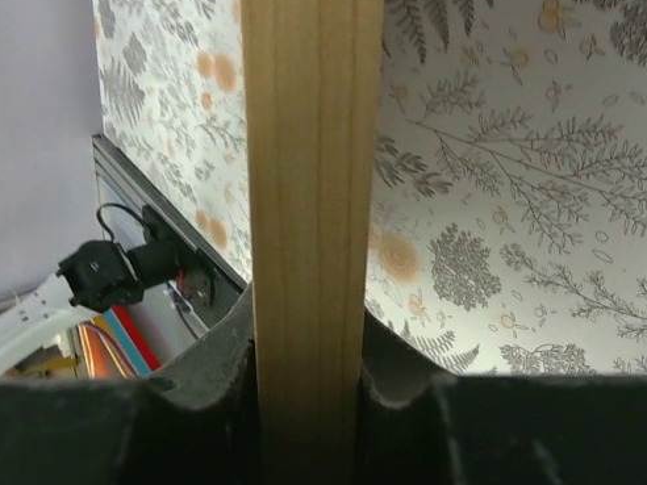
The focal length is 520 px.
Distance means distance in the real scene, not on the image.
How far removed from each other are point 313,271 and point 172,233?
681 mm

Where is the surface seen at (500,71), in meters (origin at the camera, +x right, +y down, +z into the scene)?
(0.102, -0.098, 0.295)

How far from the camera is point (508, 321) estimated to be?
34.7 centimetres

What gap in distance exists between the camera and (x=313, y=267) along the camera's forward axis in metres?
0.08

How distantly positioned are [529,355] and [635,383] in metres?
0.33

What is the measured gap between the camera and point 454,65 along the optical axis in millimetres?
315

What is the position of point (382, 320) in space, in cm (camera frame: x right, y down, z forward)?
(1.2, 1.6, 10.9)

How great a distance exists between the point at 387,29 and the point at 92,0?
561 mm

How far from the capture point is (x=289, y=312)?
8.3 centimetres

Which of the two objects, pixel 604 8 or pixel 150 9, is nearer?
pixel 604 8

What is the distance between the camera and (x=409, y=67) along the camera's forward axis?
1.119 ft

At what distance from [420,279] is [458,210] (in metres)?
0.07

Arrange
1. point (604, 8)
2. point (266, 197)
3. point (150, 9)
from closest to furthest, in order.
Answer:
point (266, 197) → point (604, 8) → point (150, 9)

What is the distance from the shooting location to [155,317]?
907mm

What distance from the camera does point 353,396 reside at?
91 mm

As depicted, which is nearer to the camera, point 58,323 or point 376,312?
point 376,312

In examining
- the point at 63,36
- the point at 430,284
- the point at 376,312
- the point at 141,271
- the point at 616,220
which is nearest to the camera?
the point at 376,312

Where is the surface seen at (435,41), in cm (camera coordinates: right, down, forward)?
(7.0, -12.6, 31.9)

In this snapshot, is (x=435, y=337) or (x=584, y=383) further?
(x=435, y=337)

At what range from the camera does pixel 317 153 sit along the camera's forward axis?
74 mm

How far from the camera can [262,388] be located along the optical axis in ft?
0.29

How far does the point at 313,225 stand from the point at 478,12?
0.878ft

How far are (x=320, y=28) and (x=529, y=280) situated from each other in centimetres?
29.4
